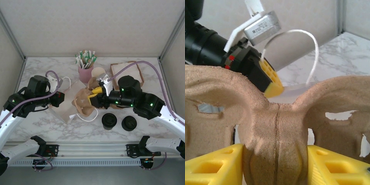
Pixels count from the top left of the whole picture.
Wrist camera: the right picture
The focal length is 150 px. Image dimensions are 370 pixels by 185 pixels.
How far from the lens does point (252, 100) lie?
84 mm

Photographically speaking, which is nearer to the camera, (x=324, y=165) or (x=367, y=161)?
(x=324, y=165)

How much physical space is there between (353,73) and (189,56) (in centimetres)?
58.2

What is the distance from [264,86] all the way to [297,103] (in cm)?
14.1

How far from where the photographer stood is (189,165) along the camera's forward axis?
6.5 cm

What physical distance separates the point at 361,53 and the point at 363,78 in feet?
2.24

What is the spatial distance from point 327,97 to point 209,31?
0.20 meters

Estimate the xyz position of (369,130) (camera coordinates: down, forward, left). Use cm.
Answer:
(2.8, 11.3, -6.8)

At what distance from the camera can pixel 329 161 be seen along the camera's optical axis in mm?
70

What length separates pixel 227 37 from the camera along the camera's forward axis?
61.5 centimetres

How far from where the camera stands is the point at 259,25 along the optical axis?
18.4cm

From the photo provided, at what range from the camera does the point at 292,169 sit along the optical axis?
82 mm

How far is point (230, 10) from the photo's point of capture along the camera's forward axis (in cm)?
56.4

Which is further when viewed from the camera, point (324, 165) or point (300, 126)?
point (300, 126)

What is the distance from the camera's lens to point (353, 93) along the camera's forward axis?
8.9 cm

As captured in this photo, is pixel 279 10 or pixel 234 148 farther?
pixel 279 10

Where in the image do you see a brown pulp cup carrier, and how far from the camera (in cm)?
(276, 131), 8.5 cm

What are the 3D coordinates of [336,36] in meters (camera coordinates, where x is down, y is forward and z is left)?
(-0.320, 0.880, -0.338)
